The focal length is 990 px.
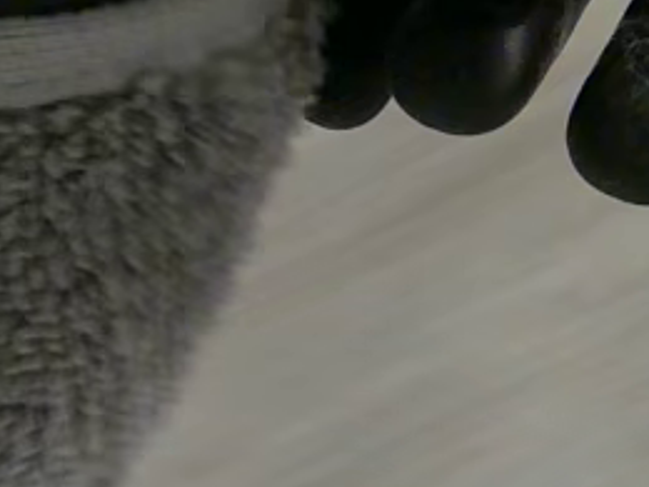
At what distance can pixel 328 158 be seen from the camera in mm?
603

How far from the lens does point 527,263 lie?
0.557 m

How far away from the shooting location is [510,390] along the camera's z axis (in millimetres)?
542

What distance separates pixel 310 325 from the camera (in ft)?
1.906

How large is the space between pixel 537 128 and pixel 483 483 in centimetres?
20.4

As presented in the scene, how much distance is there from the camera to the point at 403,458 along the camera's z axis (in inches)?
21.60

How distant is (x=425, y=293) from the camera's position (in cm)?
56.8

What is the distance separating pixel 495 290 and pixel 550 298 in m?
0.031

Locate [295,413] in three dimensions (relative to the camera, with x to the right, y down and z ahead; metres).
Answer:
(-0.016, 0.097, 0.570)

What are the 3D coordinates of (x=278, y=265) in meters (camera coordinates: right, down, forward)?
(-0.028, 0.013, 0.595)

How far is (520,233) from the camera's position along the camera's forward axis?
0.562 meters

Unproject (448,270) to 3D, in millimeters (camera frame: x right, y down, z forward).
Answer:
(71, 15, 567)

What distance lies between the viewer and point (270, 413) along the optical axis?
574 mm

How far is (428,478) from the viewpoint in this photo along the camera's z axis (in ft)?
1.781
